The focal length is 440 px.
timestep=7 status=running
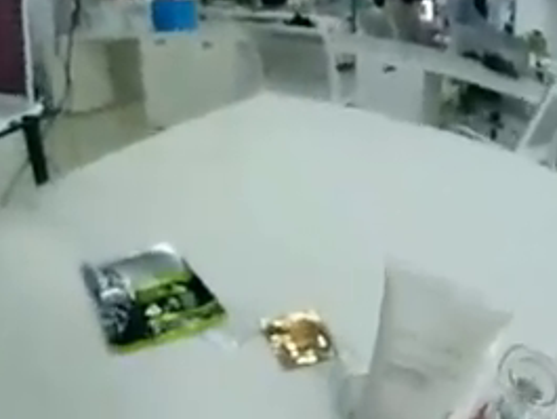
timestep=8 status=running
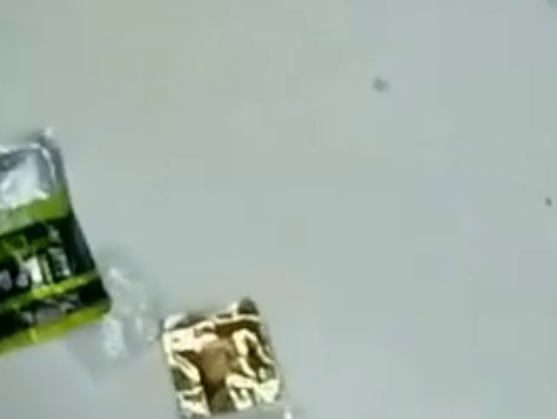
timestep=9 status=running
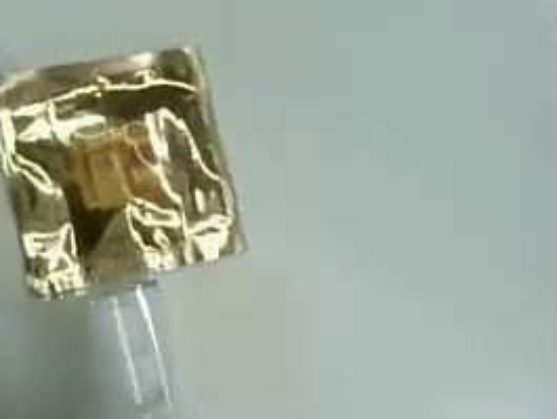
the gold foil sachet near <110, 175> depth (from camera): 11.8 cm
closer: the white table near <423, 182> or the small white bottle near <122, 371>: The small white bottle
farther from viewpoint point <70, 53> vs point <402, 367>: Point <402, 367>
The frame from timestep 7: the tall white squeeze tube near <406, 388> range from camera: 19.5 cm
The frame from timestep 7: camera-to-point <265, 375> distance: 36.4 cm
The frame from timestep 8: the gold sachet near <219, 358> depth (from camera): 24.9 cm
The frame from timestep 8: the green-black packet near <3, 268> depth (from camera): 24.3 cm
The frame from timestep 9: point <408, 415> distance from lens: 15.5 cm
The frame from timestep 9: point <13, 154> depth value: 10.7 cm
